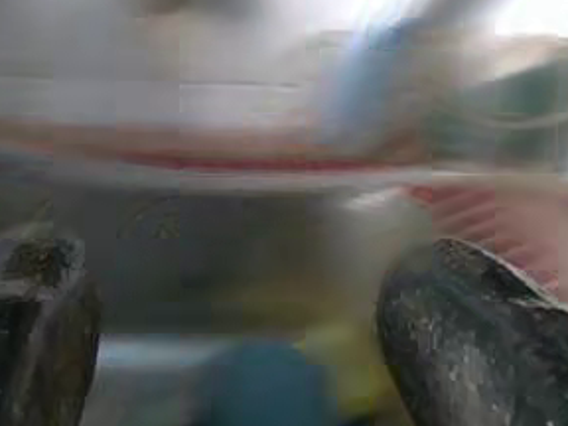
Input: At what distance from the camera does pixel (421, 308) appear, in mm? Reply in plain English.
Output: Measured from the camera, pixel (421, 308) is 94 mm away.
Input: For this image, determine the depth of pixel (354, 101). (in mm) Reply in plain English.
Output: Looking through the camera, pixel (354, 101) is about 540 mm away.
Input: I'd like the distance from the camera to pixel (352, 150). (in mm) Reply in plain English.
Output: The camera is separated from pixel (352, 150) by 554 mm.
Input: Would you say pixel (70, 292) or pixel (397, 18) is farther from the camera? Reply in plain English.
Output: When pixel (70, 292) and pixel (397, 18) are compared by camera distance, the farther is pixel (397, 18).
Input: Pixel (397, 354) — depth, in mm? Reply in plain English.
Output: Pixel (397, 354) appears at a camera distance of 100 mm.
Input: Where along the depth axis is pixel (470, 26), counting from the camera, in mm? Reply in plain English.
Output: The range from the camera to pixel (470, 26) is 598 mm.
